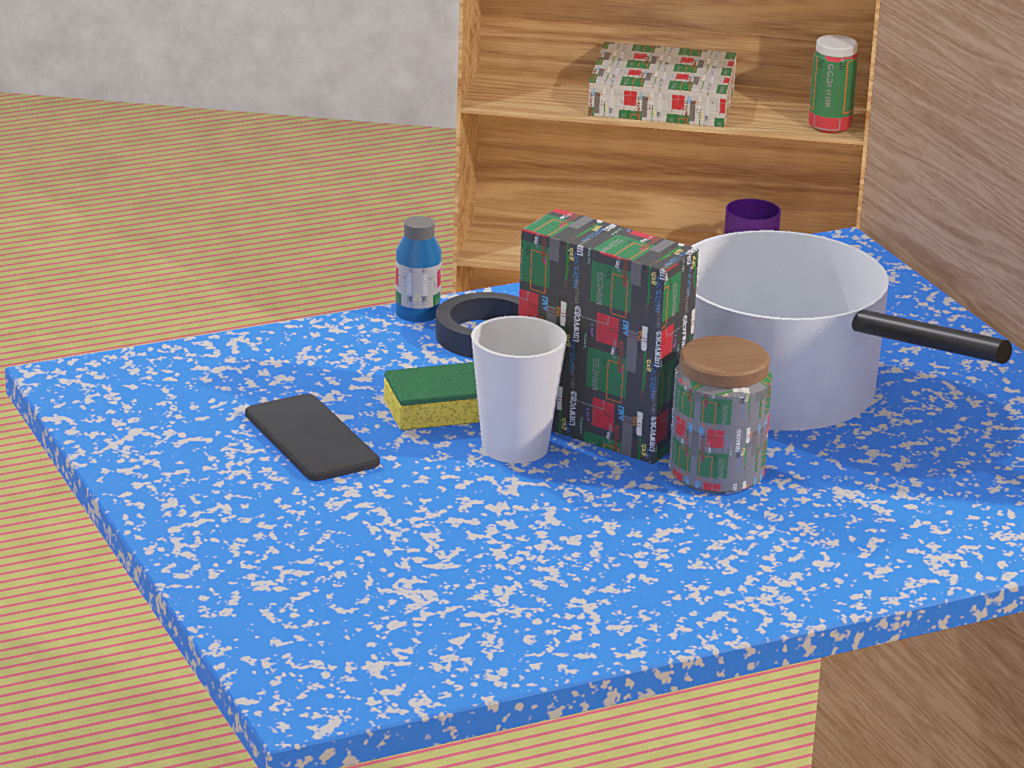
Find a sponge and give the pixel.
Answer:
(432, 395)

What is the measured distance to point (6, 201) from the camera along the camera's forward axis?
17.992ft

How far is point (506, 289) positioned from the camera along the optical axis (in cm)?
305.9

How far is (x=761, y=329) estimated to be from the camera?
9.042ft

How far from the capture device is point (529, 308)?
108.14 inches

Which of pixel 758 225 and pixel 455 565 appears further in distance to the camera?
pixel 758 225

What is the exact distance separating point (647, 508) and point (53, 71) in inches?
137.67

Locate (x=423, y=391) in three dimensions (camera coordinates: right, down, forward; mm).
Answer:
(-81, 7, 2780)

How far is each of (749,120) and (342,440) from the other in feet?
6.394

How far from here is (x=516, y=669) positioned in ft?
7.932

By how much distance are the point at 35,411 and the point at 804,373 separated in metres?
0.708

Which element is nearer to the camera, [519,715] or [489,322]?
[519,715]

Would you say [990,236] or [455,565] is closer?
[455,565]

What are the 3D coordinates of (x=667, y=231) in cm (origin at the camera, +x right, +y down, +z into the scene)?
(24.7, -24.2, 481.4)

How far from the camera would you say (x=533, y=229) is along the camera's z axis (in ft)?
8.915

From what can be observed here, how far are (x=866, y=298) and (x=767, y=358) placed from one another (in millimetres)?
263

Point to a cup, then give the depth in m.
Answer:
(517, 385), 2.683 m

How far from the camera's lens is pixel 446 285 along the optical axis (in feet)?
17.129

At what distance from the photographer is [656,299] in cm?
266.4
